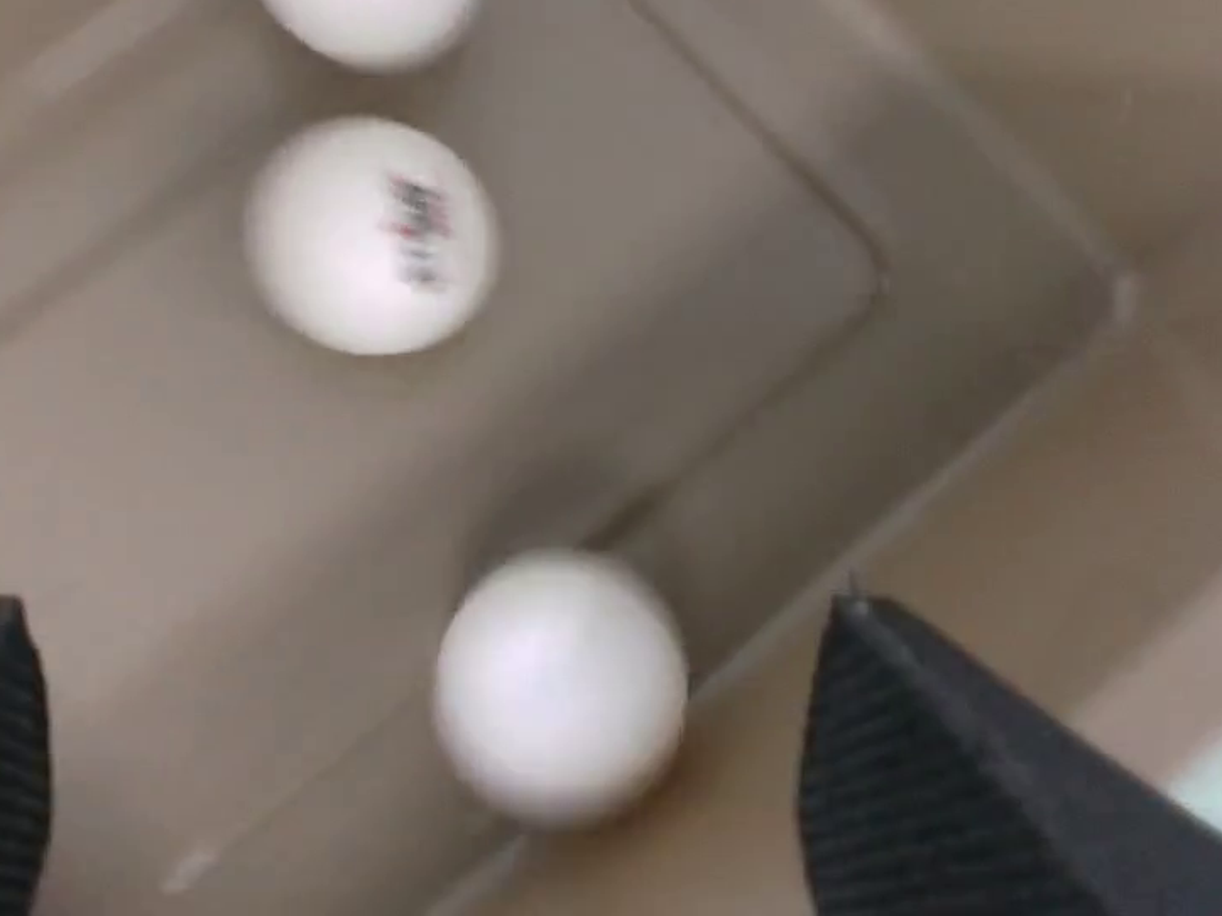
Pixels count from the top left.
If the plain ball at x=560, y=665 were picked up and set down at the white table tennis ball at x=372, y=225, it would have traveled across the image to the left.
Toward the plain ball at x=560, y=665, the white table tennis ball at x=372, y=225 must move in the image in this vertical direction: down.
